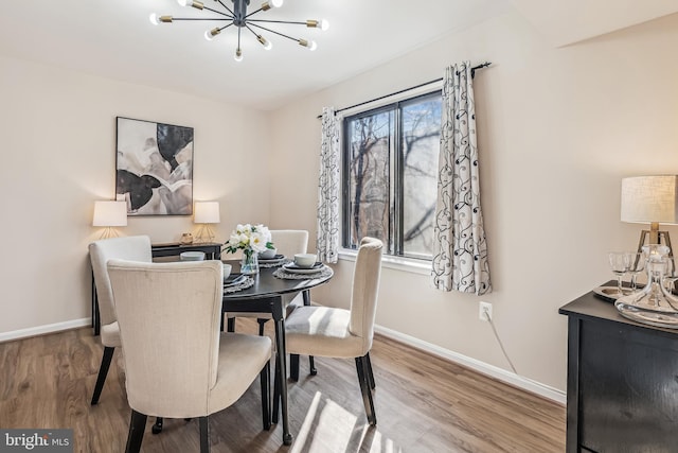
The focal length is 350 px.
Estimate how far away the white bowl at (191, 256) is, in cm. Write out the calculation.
Edge pixels: (179, 256), (205, 256)
Physical size ≈ 14.4 cm
Size in the image = 205 - 179 = 26 px
Distance from the camera = focal length × physical size / size in the image = 350 × 14.4 / 26 = 193.8 cm
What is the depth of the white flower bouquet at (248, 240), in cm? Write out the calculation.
Edge pixels: (223, 245), (273, 245)
Physical size ≈ 29.3 cm
Size in the image = 273 - 223 = 50 px
Distance from the camera = focal length × physical size / size in the image = 350 × 29.3 / 50 = 205.1 cm
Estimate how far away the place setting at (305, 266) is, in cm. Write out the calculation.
Edge pixels: (275, 270), (330, 268)
Physical size ≈ 33.0 cm
Size in the image = √((330 - 275)² + (270 - 268)²) = 55 px
Distance from the camera = focal length × physical size / size in the image = 350 × 33.0 / 55 = 210.0 cm
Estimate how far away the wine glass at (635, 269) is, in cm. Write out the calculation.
Edge pixels: (628, 252), (634, 291)
Physical size ≈ 15.6 cm
Size in the image = √((634 - 628)² + (291 - 252)²) = 39 px
Distance from the camera = focal length × physical size / size in the image = 350 × 15.6 / 39 = 140.0 cm
